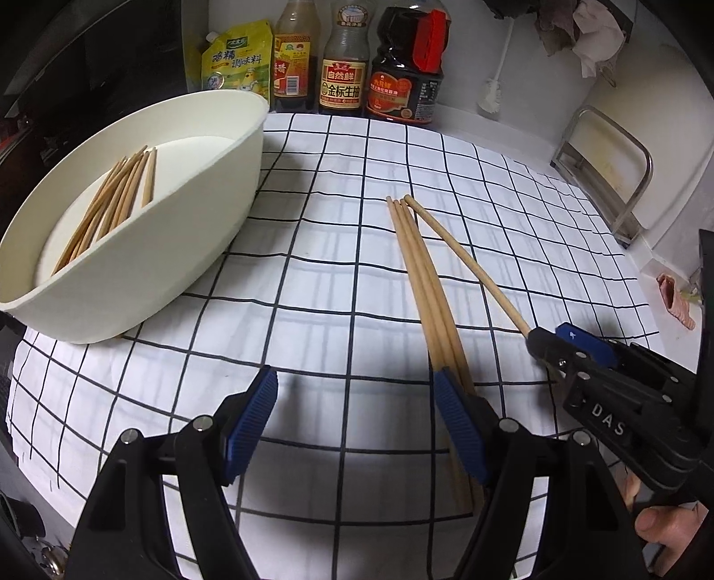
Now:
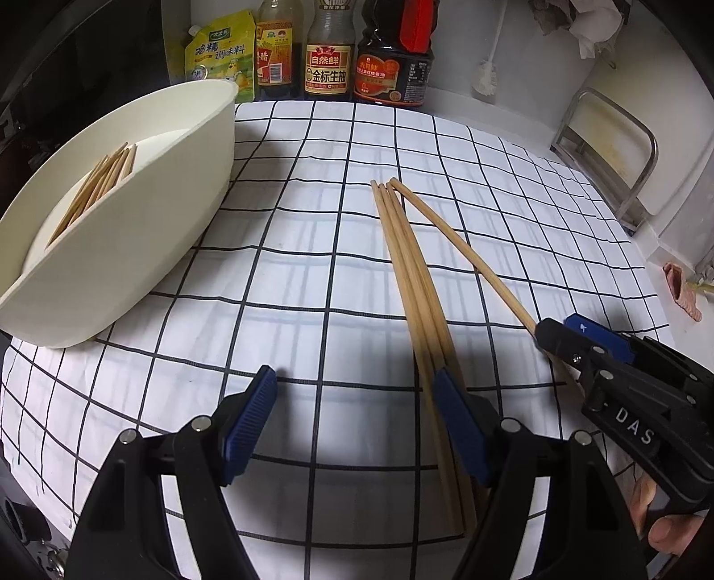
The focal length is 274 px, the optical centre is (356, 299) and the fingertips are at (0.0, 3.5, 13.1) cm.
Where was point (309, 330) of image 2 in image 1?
[337, 331]
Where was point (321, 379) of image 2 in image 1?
[349, 374]
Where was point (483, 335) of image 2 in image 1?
[488, 338]
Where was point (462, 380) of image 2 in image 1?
[470, 377]
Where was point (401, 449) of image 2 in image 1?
[418, 435]
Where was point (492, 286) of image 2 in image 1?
[493, 296]
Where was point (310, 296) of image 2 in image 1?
[337, 301]
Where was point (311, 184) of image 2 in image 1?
[332, 197]
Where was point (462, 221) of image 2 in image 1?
[468, 235]
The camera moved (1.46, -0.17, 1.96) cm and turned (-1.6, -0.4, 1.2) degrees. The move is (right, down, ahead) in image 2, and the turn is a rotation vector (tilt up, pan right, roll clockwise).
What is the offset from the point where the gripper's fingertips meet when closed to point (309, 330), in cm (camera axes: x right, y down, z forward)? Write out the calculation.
In image 1: (337, 331)
Lens distortion: small
Without the rotation = (337, 331) rotated by (1.6, 0.4, -1.2) degrees = (340, 324)
Disparity in x = 340 - 309 = 31 px
Pixels from centre = 340 - 356 = -16 px
Depth = (focal length × move right - pixels from centre × move ahead) / disparity = (274 × 1.46 - (-16) × 1.96) / 31 = (400.04 - (-31.36)) / 31 = 431.4 / 31 = 13.9 cm
Right of the camera = (x - centre x) × depth / focal length = (309 - 356) × 13.9 / 274 = -2.4 cm
Down from the camera = (y - centre y) × depth / focal length = (330 - 299) × 13.9 / 274 = 1.6 cm
Offset = (right, down, depth) - fingertips = (-2.4, 1.6, 13.9) - (0.0, 3.5, 13.1) = (-2.4, -1.9, 0.8) cm
If I closed now, would that point be between the fingertips? maybe
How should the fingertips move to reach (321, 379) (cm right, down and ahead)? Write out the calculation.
In image 1: (349, 374)
Lens distortion: small
Without the rotation = (349, 374) rotated by (1.6, 0.4, -1.2) degrees = (352, 366)
Disparity in x = 352 - 321 = 31 px
Pixels from centre = 352 - 356 = -4 px
Depth = (focal length × move right - pixels from centre × move ahead) / disparity = (274 × 1.46 - (-4) × 1.96) / 31 = (400.04 - (-7.84)) / 31 = 407.88 / 31 = 13.2 cm
Right of the camera ≈ -1.8 cm
Down from the camera ≈ 4.0 cm
Offset = (right, down, depth) - fingertips = (-1.8, 4.0, 13.2) - (0.0, 3.5, 13.1) = (-1.8, 0.5, 0.1) cm
If I closed now, would that point be between the fingertips? yes
